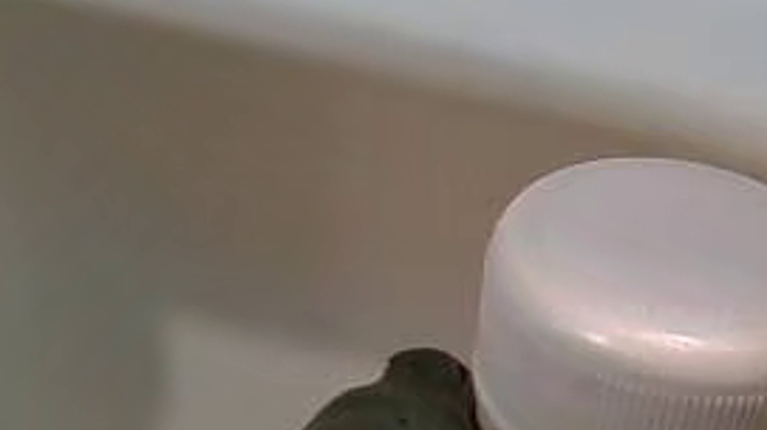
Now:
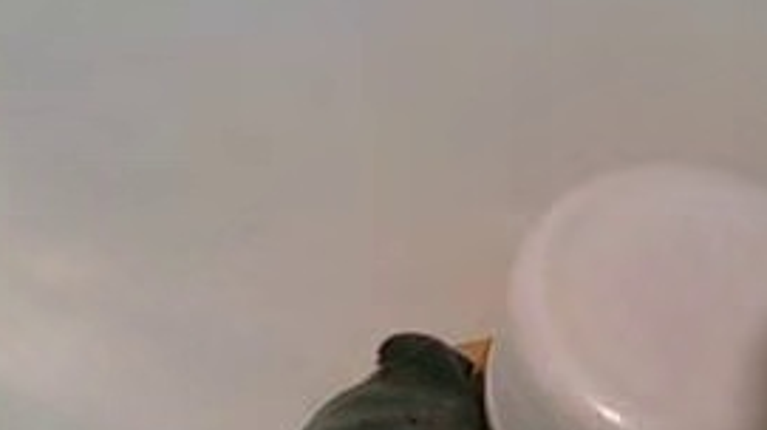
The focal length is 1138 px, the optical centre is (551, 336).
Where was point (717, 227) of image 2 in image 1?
moved
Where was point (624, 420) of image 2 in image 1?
moved
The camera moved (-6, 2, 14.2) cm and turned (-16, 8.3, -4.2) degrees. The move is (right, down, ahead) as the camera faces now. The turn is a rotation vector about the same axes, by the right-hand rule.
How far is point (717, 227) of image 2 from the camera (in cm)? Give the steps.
Same point in image 1: it moved, so can't triangulate
Estimated depth ≈ 8.2 cm
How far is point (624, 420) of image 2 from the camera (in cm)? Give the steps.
Same point in image 1: it moved, so can't triangulate
Estimated depth ≈ 7.4 cm
